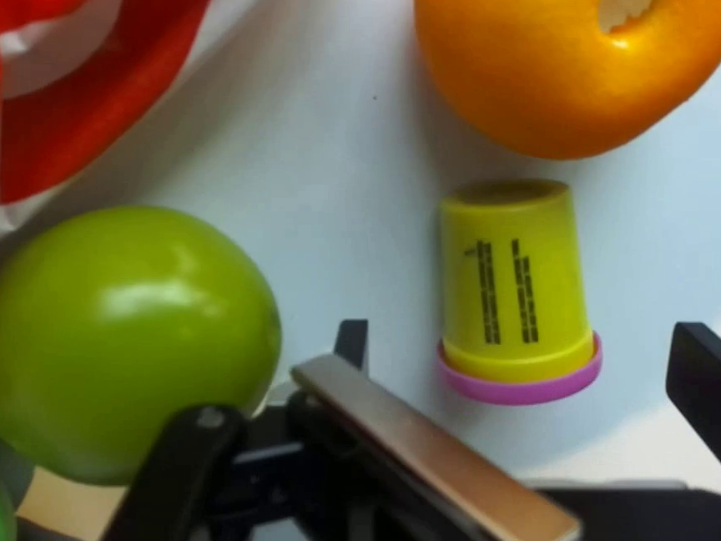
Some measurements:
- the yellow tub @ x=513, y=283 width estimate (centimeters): 4.2
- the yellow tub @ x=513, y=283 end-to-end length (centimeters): 6.0
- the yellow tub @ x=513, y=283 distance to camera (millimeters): 171
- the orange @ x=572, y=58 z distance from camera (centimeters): 12.4
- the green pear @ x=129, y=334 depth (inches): 5.2
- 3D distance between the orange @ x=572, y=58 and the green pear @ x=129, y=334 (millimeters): 109
